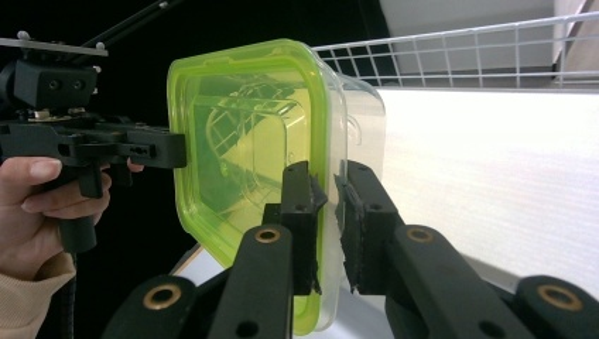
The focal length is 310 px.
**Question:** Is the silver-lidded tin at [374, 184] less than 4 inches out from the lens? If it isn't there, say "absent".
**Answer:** absent

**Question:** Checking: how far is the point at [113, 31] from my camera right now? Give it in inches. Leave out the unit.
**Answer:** 34.7

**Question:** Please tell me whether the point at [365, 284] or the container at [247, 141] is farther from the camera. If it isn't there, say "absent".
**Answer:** container at [247, 141]

